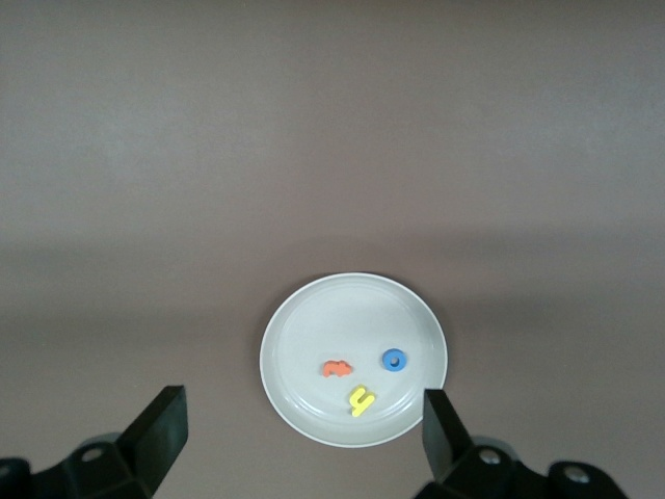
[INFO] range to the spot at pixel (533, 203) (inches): 16.4
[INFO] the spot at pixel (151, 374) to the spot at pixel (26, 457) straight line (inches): 7.5
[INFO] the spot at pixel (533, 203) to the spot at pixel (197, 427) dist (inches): 17.8
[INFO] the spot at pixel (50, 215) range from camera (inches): 16.7
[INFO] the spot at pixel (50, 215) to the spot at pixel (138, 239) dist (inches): 3.8
